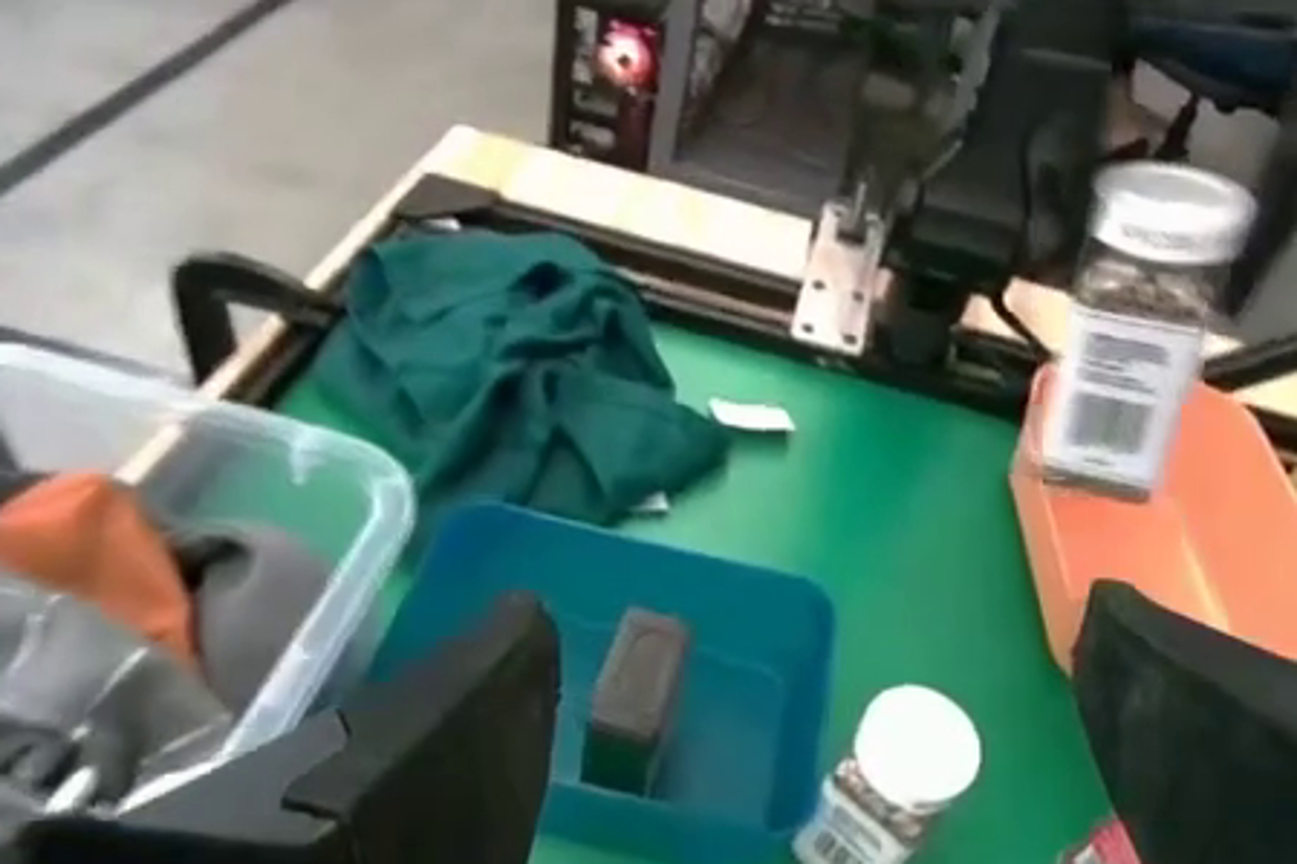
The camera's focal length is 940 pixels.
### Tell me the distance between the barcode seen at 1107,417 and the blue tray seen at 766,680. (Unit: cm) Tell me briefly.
Just about 23.0 cm.

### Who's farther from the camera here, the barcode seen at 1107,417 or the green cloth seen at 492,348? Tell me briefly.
That would be the green cloth.

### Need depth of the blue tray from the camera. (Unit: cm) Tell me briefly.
About 47.4 cm from the camera.

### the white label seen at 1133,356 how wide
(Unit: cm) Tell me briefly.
I'd say 4.0 cm.

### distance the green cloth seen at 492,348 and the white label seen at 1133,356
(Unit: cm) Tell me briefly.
About 36.2 cm apart.

